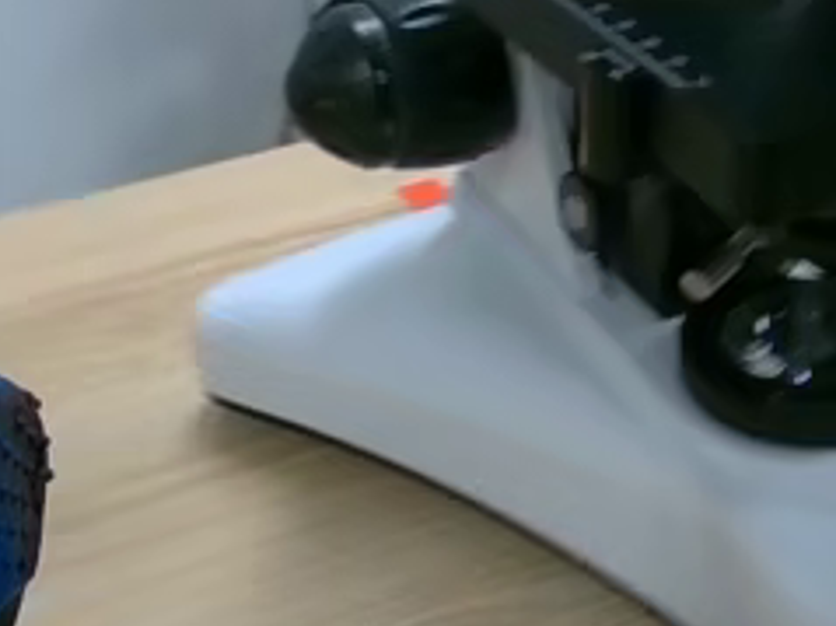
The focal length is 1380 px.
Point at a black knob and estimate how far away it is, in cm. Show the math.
Pixel: (400, 82)
Opposite edges: (292, 71), (508, 71)
Apparent span = 508 - 292 = 216 px
Physical span ≈ 6.0 cm
Depth = focal length · physical span / apparent span = 1380 · 6.0 / 216 = 38.3 cm
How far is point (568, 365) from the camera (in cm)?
39.0
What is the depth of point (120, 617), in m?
0.406
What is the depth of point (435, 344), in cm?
41.2
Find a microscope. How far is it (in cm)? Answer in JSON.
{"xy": [711, 36], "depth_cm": 26.5}
